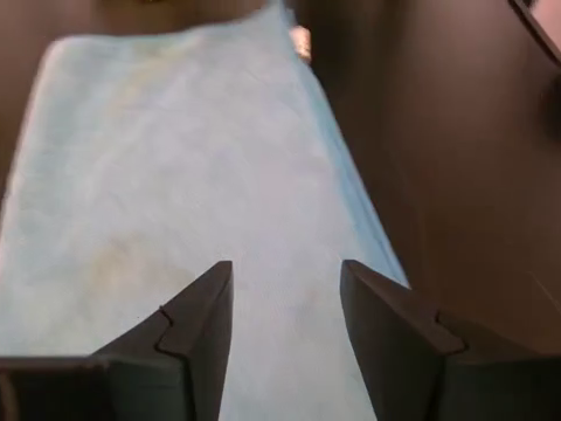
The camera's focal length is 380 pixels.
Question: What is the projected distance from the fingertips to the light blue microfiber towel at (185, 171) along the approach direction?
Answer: Looks like 13.8 centimeters.

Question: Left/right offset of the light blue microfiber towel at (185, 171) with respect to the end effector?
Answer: Probably 5.4 centimeters left.

